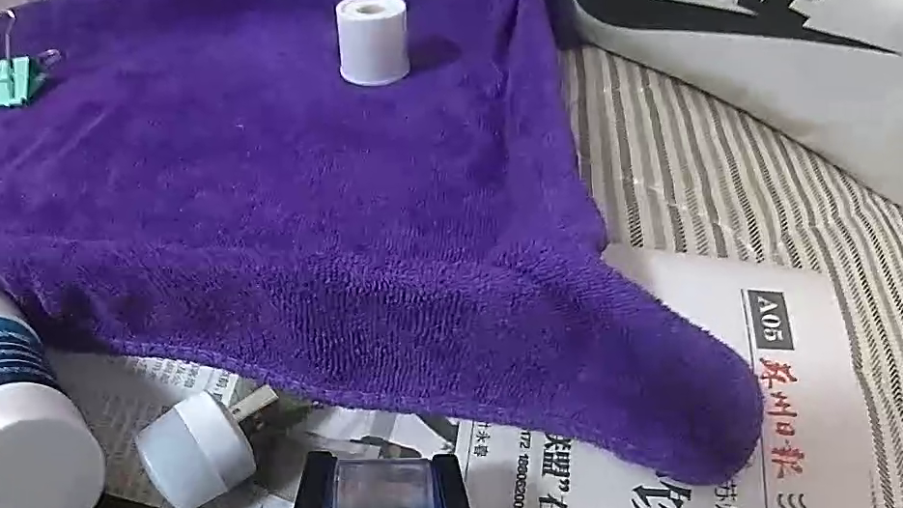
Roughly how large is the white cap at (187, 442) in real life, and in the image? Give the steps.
True size ≈ 2.2 cm
Edge pixels: (168, 411), (220, 495)
Size in the image = √((220 - 168)² + (495 - 411)²) = 99 px
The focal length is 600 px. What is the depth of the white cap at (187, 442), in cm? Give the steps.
Distance = focal length × true size / size in the image = 600 × 2.2 / 99 = 13.3 cm
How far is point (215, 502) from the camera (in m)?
0.136
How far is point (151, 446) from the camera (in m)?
0.125
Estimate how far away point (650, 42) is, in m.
0.228
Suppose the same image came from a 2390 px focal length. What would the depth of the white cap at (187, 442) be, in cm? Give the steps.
Distance = focal length × true size / size in the image = 2390 × 2.2 / 99 = 53.1 cm
